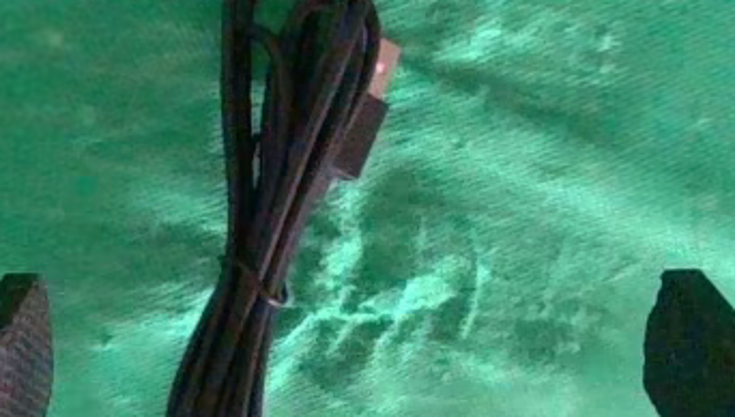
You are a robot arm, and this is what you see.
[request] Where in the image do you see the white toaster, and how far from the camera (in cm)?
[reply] White toaster not visible.
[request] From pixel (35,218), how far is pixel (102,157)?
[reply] 1.8 cm.
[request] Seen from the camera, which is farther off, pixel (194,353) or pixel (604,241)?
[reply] Pixel (604,241).
